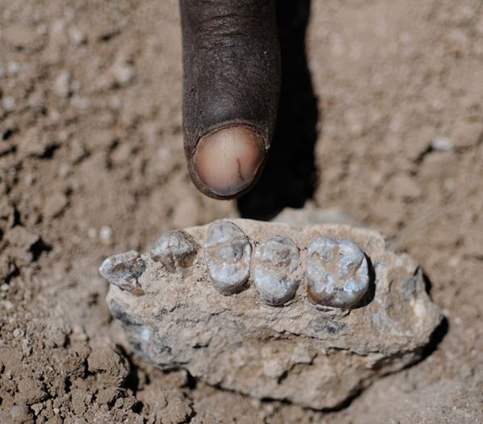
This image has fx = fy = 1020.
Prompt: What's the front-to-back distance from the worn tooth crown at (336, 272) to the point at (305, 13), relative to the camera?
Response: About 4.6 cm.

Prompt: Quick check: how far is the point at (216, 349) from the worn tooth crown at (336, 272)?
Response: That's roughly 2.7 cm.

Prompt: please estimate depth for the point at (391, 357)
Response: 18.1 cm from the camera.

Prompt: What is the Euclidean distance between the point at (391, 357) and the point at (21, 316)?
Response: Around 6.6 cm.

Prompt: Is the point at (216, 349) more distant from the camera than 30 cm?
Response: No

Prompt: Please report the distance between the lens and the point at (21, 316).
Response: 18.1 cm.

